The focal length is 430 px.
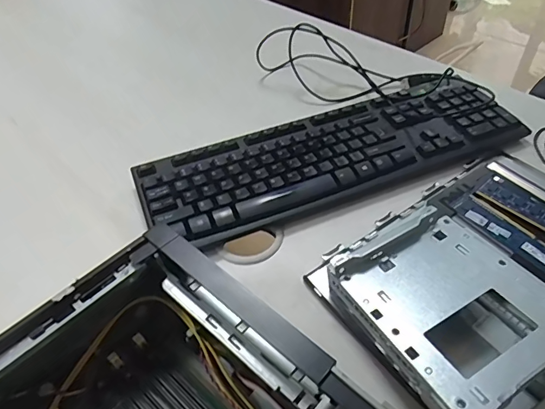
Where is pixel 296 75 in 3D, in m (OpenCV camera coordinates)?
(0.034, -0.179, 0.597)

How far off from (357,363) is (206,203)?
0.672 ft

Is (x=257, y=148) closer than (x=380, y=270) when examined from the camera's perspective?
No

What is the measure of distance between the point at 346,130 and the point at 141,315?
0.30 m

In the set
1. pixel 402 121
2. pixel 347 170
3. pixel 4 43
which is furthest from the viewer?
pixel 4 43

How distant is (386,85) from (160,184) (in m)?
0.36

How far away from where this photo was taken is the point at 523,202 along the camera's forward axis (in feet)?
1.35

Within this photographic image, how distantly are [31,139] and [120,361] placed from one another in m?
0.38

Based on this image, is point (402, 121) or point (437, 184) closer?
point (437, 184)

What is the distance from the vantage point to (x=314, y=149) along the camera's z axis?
1.564 feet

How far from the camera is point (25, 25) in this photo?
2.819 feet

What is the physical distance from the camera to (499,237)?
386 mm

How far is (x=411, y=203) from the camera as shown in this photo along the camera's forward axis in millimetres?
444

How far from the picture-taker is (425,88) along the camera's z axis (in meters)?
0.57

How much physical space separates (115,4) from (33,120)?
1.331 feet

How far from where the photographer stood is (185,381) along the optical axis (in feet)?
1.04

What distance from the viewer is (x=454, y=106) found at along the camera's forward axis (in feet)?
1.71

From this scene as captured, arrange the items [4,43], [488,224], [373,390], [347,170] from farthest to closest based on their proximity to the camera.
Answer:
[4,43]
[347,170]
[488,224]
[373,390]

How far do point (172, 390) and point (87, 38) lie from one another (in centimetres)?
71.6

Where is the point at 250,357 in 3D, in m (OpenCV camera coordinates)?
(-0.013, 0.093, 0.265)

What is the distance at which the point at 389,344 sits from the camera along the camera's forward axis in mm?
307

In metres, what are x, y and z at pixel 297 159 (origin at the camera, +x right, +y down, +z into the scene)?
(0.027, -0.049, 0.469)
